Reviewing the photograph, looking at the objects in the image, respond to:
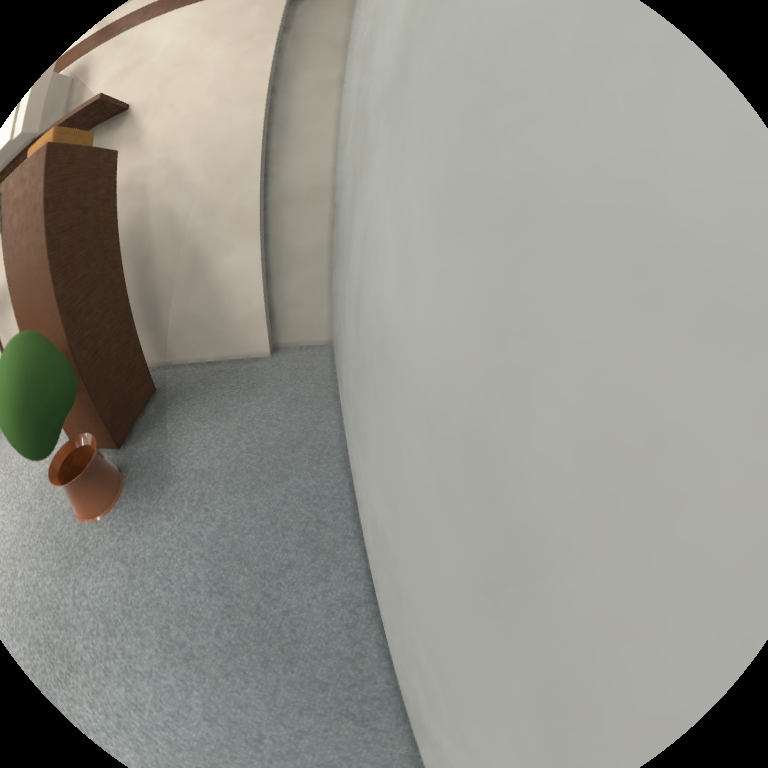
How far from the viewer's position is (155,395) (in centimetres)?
134.0

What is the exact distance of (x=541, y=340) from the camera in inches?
3.69

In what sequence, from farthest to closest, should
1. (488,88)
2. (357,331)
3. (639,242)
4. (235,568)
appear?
(235,568) → (357,331) → (488,88) → (639,242)

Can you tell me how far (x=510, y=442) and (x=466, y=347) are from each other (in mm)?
61

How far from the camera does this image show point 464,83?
93 millimetres

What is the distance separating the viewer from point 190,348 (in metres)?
1.630

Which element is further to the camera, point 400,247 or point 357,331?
point 357,331

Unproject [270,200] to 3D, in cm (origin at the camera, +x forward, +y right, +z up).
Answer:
(137.0, -70.7, 114.4)

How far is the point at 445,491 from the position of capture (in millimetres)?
191

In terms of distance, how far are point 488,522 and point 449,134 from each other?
0.795 feet

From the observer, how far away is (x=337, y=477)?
104.4 centimetres

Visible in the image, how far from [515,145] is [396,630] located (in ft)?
2.233

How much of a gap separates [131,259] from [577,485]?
2.223 metres

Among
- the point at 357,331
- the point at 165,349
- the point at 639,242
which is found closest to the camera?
the point at 639,242

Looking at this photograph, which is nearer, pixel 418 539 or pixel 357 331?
pixel 418 539

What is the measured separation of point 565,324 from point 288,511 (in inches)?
40.25

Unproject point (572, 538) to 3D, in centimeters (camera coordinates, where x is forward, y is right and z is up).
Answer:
(7.4, 6.9, -5.7)

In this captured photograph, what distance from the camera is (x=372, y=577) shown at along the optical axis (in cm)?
70.7

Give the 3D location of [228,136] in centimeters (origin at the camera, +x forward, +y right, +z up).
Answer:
(96.0, -89.3, 142.2)

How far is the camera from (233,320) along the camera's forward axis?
1.615 meters

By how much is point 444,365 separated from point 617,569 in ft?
0.507

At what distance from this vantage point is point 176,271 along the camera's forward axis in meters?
1.326

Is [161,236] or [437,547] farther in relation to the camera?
[161,236]
